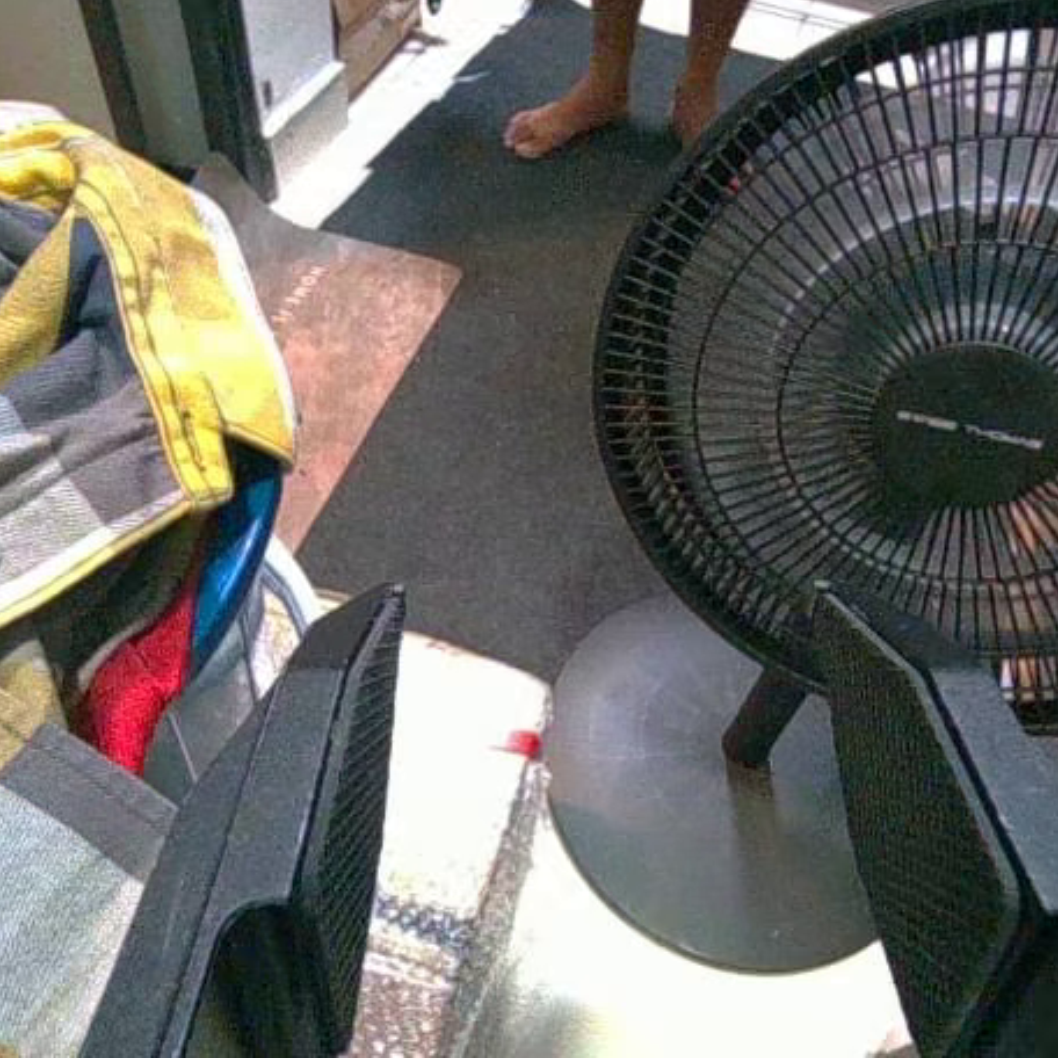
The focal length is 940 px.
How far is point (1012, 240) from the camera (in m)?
0.362
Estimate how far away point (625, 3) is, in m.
1.131
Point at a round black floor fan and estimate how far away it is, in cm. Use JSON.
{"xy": [929, 332], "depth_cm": 38.8}
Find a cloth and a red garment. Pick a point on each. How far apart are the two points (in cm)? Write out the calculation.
Cloth: at (22, 344), depth ≈ 21.5 cm
Red garment: at (131, 692), depth ≈ 21.4 cm
Difference across the image ≈ 8.4 cm
Depth difference = 21.5 - 21.4 = 0.1 cm
Distance = √(difference across the image² + depth difference²) = √(8.4² + 0.1²) = 8.4 cm
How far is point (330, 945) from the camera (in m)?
0.073
